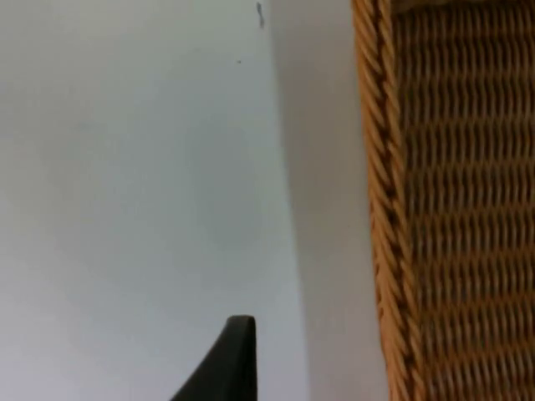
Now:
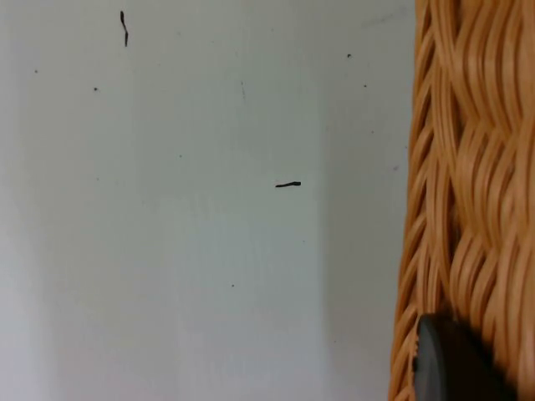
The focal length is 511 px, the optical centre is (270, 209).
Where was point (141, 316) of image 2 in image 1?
[277, 253]
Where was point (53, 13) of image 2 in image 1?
[211, 17]
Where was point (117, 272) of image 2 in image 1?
[258, 215]
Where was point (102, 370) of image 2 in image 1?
[247, 296]
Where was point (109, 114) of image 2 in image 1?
[251, 89]
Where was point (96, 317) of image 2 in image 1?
[242, 251]
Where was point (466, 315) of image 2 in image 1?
moved
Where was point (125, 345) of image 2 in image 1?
[265, 277]
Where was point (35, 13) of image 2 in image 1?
[199, 18]
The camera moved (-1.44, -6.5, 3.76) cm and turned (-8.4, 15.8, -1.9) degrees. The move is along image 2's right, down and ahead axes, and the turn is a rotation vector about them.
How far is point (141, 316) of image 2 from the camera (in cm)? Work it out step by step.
Match in image 1: (277, 253)
Lens distortion: small
Without the rotation = (277, 253) rotated by (8.4, -15.8, 1.9) degrees = (133, 175)
Shift in y = 175 − 316 = -141 px
Pixels from centre = 175 − 209 = -34 px
Depth = (focal length × move down − pixels from centre × move ahead) ÷ shift = (511 × (-6.5) − (-34) × 3.76) ÷ (-141) = (-3321.5 − (-127.84)) ÷ (-141) = -3193.66 ÷ (-141) = 22.7 cm
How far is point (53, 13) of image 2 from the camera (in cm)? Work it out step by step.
Match in image 1: (211, 17)
Lens distortion: small
Without the rotation = (211, 17) rotated by (8.4, -15.8, 1.9) degrees = (58, -98)
Shift in y = -98 − 13 = -111 px
Pixels from centre = -98 − 209 = -307 px
Depth = (focal length × move down − pixels from centre × move ahead) ÷ shift = (511 × (-6.5) − (-307) × 3.76) ÷ (-111) = (-3321.5 − (-1154.32)) ÷ (-111) = -2167.18 ÷ (-111) = 19.5 cm
